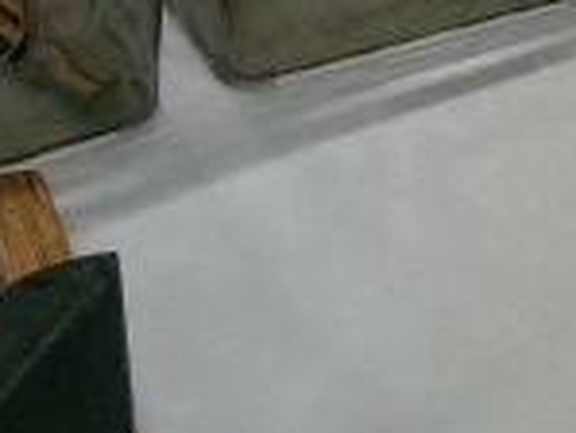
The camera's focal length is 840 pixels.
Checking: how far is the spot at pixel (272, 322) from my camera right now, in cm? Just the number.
19.0

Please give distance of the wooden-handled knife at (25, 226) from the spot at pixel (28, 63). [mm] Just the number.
36

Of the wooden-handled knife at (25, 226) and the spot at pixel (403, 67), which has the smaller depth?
wooden-handled knife at (25, 226)

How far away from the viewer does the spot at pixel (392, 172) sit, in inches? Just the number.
8.9

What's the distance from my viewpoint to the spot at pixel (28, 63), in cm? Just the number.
18.9

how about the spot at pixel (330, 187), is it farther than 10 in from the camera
no

